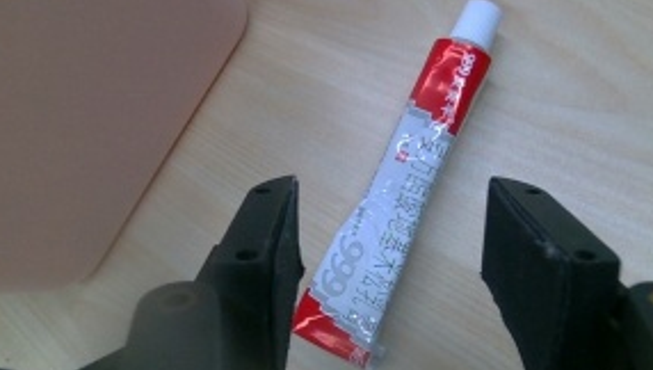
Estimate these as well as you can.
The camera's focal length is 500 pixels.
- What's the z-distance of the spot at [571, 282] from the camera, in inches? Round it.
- 3 in
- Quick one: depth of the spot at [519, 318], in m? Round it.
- 0.09 m
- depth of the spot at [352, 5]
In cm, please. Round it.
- 20 cm
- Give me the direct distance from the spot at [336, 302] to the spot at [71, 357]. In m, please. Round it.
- 0.12 m
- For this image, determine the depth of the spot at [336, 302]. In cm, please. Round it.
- 16 cm
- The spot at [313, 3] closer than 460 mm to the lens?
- yes
